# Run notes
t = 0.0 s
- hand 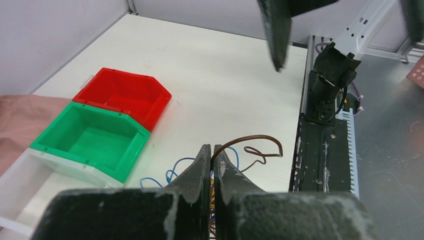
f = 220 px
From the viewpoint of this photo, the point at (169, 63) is six hundred seventy millimetres away.
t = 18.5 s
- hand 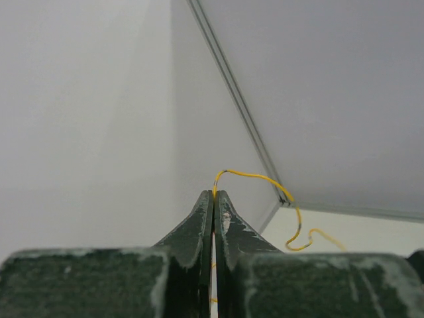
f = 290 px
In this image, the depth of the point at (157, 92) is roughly seven hundred eighty-five millimetres.
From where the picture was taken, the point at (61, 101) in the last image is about six hundred twenty-three millimetres away.
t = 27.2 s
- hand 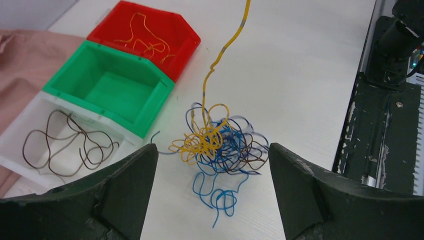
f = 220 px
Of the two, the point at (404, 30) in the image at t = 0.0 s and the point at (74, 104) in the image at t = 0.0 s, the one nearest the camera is the point at (74, 104) in the image at t = 0.0 s.
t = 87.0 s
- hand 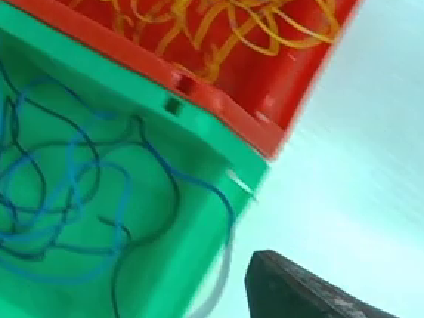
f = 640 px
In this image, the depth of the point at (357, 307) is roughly one hundred thirteen millimetres.
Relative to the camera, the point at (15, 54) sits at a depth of three hundred twenty-three millimetres.
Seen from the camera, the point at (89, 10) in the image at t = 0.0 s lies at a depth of seven hundred twenty-seven millimetres.
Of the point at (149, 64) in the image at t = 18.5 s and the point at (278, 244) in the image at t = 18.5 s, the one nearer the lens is the point at (149, 64) in the image at t = 18.5 s.
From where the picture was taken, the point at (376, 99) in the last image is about three hundred sixty-two millimetres away.
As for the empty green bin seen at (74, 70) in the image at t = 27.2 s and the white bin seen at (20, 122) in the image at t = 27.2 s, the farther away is the empty green bin.
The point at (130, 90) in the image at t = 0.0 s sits five hundred sixty-two millimetres from the camera.
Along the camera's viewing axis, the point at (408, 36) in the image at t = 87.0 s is three hundred sixty-five millimetres out.
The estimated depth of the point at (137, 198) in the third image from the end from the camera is seven hundred thirty-seven millimetres.
